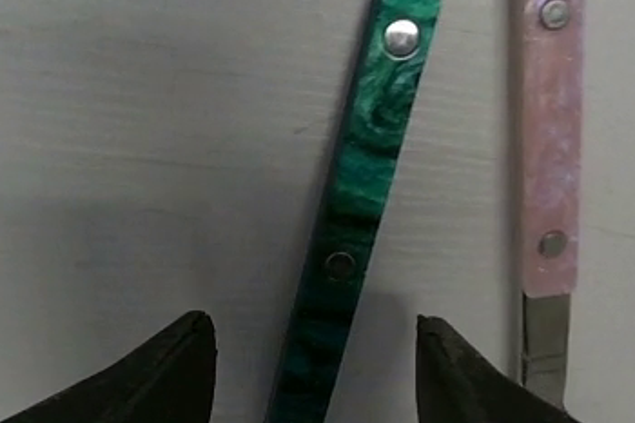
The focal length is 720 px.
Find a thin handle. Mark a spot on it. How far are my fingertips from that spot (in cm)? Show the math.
Where the fingertips would meet: pixel (312, 330), depth ≈ 14.9 cm
Thin handle: pixel (407, 2), depth ≈ 13.0 cm
Ahead = object depth - fingertip depth = 13.0 - 14.9 = -1.9 cm
Right of the fingertips ≈ 1.8 cm
Down from the fingertips ≈ -6.2 cm
Distance = √(ahead² + right² + down²) = √((-1.9)² + 1.8² + (-6.2)²) = 6.7 cm
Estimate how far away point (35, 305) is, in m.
0.149
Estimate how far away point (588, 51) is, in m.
0.146
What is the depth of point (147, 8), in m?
0.131
